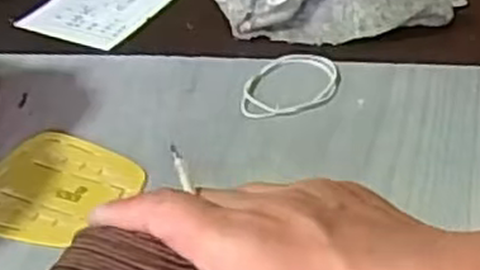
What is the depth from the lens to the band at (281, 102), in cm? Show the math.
Edge pixels: (240, 101), (340, 75)
Real size parallel to the image plane: about 6.3 cm
Apparent size = sqrt((340 - 240)^2 + (101 - 75)^2) = 103 px
Focal length: about 820 px
Depth = focal length * real size / apparent size = 820 * 6.3 / 103 = 50.2 cm
